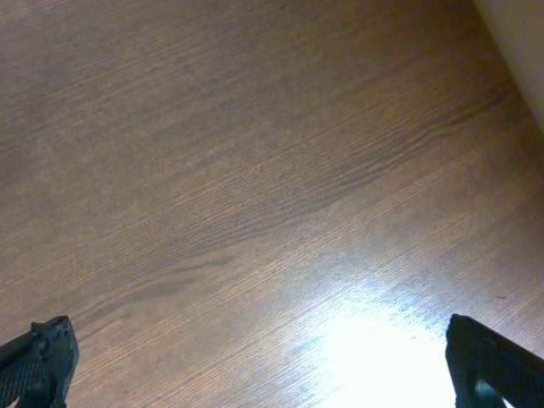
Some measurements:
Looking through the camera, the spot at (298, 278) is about 13.4 inches away.
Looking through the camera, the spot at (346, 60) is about 14.8 inches away.
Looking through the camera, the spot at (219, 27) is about 13.7 inches away.
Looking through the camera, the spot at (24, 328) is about 11.2 inches away.
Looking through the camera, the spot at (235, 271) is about 12.9 inches away.
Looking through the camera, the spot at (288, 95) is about 14.1 inches away.
